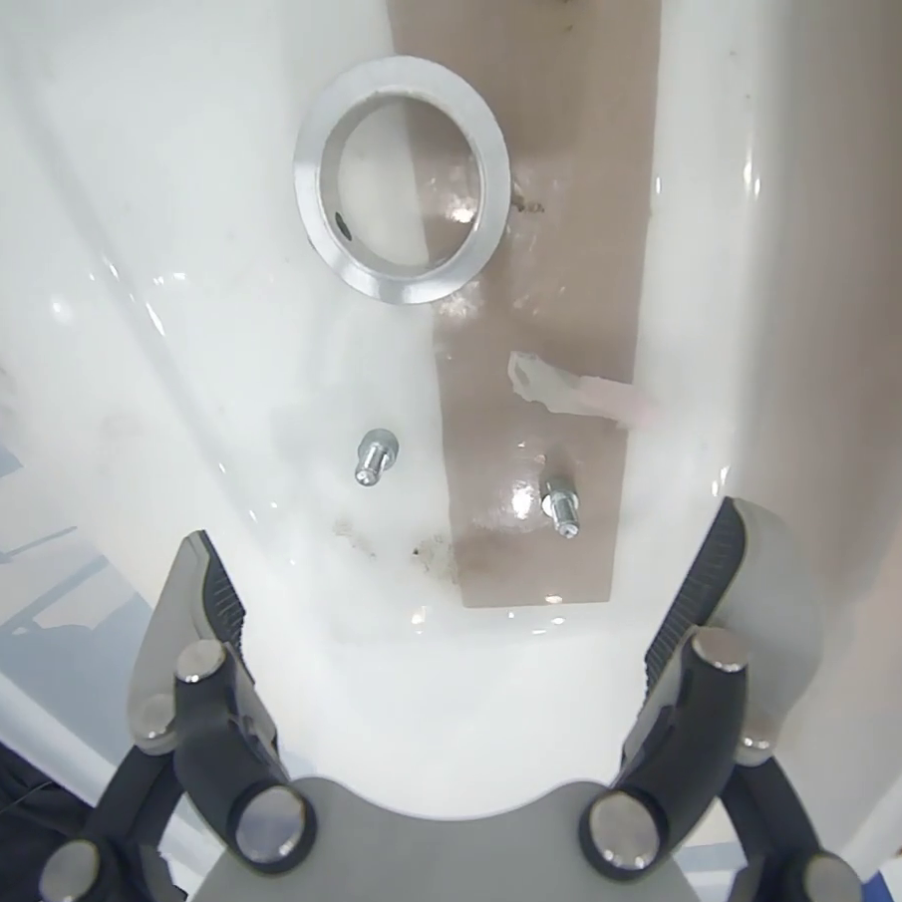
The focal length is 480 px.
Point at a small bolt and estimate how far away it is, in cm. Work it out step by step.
Position in the image: (380, 448)
Endpoints: (373, 484), (380, 429)
Span in pixels = √((380 − 373)² + (484 − 429)²) = 55 px
True span ≈ 1.9 cm
Distance = focal length × true span / span in pixels = 480 × 1.9 / 55 = 16.6 cm
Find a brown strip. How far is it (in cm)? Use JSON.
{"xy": [566, 75], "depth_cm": 10.5}
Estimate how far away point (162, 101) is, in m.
0.108
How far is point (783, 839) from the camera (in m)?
0.071
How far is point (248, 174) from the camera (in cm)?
11.8
